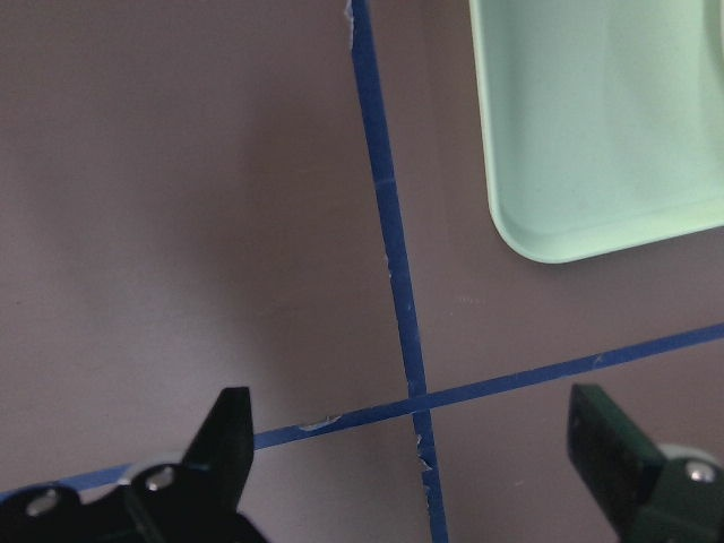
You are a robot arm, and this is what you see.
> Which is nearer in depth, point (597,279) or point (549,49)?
Point (549,49)
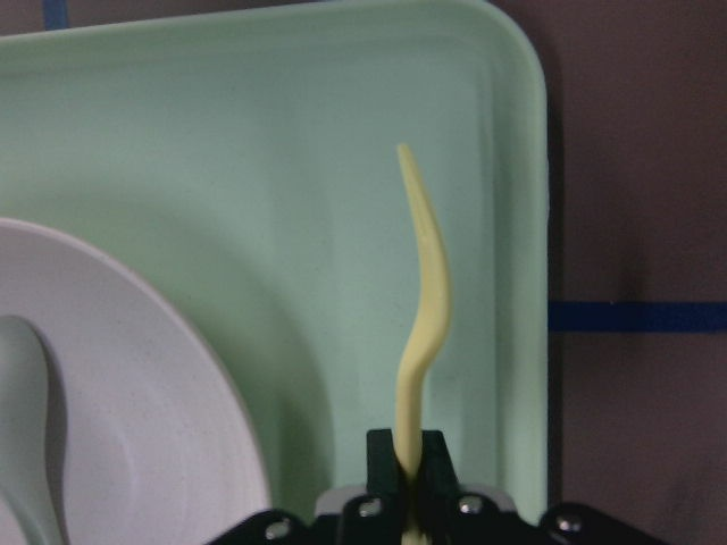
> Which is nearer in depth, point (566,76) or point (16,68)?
Point (566,76)
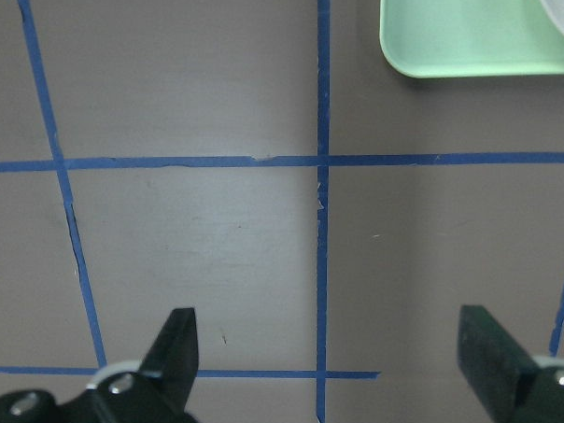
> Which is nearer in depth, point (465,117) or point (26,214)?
Point (465,117)
